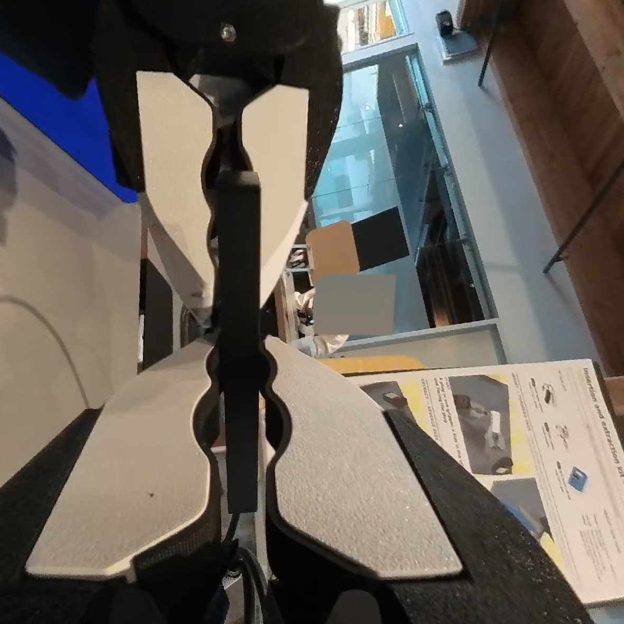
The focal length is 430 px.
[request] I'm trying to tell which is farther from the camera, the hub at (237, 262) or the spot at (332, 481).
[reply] The hub at (237, 262).
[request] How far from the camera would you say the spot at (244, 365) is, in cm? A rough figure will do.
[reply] About 11 cm.
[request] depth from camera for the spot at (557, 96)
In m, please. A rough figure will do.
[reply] I'd estimate 5.01 m.
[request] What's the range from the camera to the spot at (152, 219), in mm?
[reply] Somewhere near 157 mm.
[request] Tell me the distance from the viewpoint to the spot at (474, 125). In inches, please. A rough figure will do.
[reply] Looks like 206 in.
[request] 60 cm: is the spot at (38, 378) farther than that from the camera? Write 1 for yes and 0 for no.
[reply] 0
